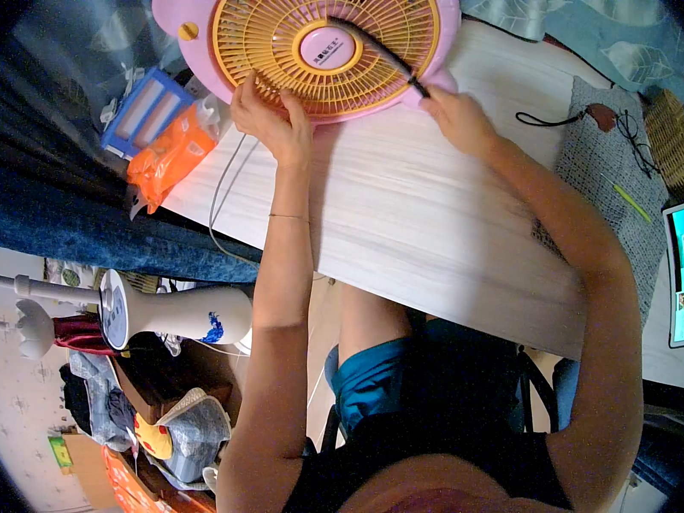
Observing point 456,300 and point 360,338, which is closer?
point 456,300

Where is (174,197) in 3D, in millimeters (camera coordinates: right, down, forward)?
(-389, -135, 507)

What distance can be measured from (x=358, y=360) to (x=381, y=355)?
5.9 cm

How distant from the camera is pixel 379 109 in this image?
0.35 meters

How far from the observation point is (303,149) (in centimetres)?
30.4

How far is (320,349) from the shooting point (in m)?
1.16

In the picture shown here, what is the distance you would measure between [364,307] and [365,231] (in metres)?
0.27

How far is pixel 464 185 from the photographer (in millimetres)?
307

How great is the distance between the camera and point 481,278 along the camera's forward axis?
284 millimetres

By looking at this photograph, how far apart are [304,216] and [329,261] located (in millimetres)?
67

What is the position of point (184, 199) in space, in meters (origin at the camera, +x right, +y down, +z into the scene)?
(-0.360, -0.130, 0.513)

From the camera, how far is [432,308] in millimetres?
297

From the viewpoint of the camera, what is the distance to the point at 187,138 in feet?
1.39

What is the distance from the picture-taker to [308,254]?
328mm

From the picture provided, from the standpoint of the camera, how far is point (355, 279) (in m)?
0.33

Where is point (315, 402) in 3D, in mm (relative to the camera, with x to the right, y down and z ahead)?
(-132, 710, 1128)

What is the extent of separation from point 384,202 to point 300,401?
26.8 cm

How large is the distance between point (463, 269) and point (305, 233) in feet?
0.65

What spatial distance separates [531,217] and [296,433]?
37.4 cm
